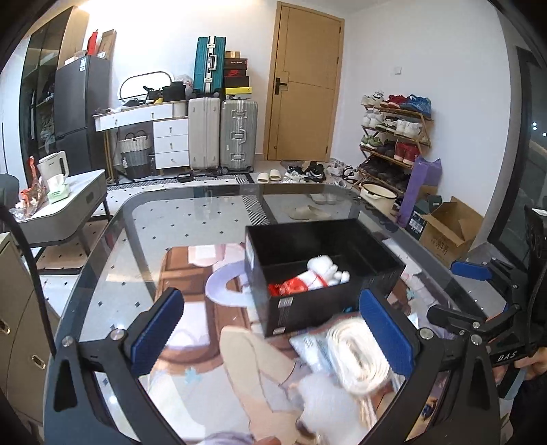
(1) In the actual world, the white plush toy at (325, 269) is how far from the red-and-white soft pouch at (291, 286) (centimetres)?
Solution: about 6.8 cm
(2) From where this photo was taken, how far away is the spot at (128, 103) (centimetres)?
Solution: about 136.0 cm
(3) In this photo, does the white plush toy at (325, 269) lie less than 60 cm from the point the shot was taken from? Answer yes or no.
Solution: yes
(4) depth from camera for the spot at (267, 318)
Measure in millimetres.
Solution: about 189 mm
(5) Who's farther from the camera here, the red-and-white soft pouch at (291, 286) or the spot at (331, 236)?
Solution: the spot at (331, 236)
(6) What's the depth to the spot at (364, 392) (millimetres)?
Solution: about 123 mm
